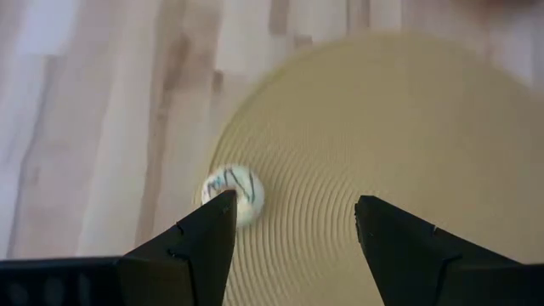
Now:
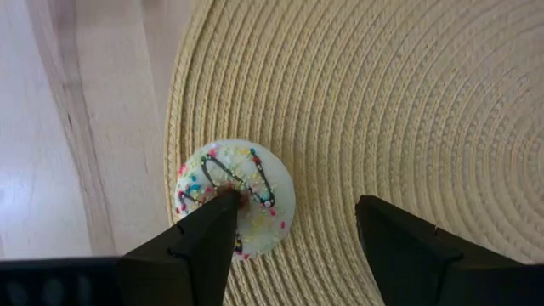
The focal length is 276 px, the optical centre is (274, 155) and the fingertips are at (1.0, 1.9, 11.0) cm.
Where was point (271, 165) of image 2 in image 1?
[257, 182]
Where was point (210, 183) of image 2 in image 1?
[226, 183]
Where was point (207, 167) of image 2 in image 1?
[226, 175]
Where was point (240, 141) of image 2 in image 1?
[244, 167]
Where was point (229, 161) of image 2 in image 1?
[237, 175]
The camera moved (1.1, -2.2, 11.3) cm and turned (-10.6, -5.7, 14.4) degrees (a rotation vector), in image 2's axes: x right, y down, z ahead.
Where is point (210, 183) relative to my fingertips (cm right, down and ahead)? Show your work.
In image 1: (226, 183)
Lens distortion: small
Without the rotation = (226, 183) rotated by (10.6, 5.7, -14.4) degrees = (256, 140)
Disparity in x = 256 - 210 = 46 px
Pixels from centre = 256 - 274 = -18 px
Depth = (focal length * move right - pixels from centre * move ahead) / disparity = (276 * 1.1 - (-18) * 11.3) / 46 = (303.6 - (-203.4)) / 46 = 507 / 46 = 11.0 cm
Right of the camera = (x - centre x) * depth / focal length = (210 - 274) * 11.0 / 276 = -2.6 cm
Down from the camera = (y - centre y) * depth / focal length = (183 - 155) * 11.0 / 276 = 1.1 cm
Offset = (right, down, depth) - fingertips = (-2.6, 1.1, 11.0) - (1.0, 1.9, 11.0) = (-3.6, -0.8, 0.0) cm
Would closing now pinch that exact spot? maybe
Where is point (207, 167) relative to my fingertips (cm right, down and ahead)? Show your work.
In image 1: (226, 175)
Lens distortion: small
Without the rotation = (226, 175) rotated by (10.6, 5.7, -14.4) degrees = (254, 132)
Disparity in x = 254 - 207 = 47 px
Pixels from centre = 254 - 274 = -20 px
Depth = (focal length * move right - pixels from centre * move ahead) / disparity = (276 * 1.1 - (-20) * 11.3) / 47 = (303.6 - (-226)) / 47 = 529.6 / 47 = 11.3 cm
Right of the camera = (x - centre x) * depth / focal length = (207 - 274) * 11.3 / 276 = -2.7 cm
Down from the camera = (y - centre y) * depth / focal length = (167 - 155) * 11.3 / 276 = 0.5 cm
Offset = (right, down, depth) - fingertips = (-2.7, 0.5, 11.3) - (1.0, 1.9, 11.0) = (-3.7, -1.4, 0.3) cm
Would closing now pinch that exact spot? maybe
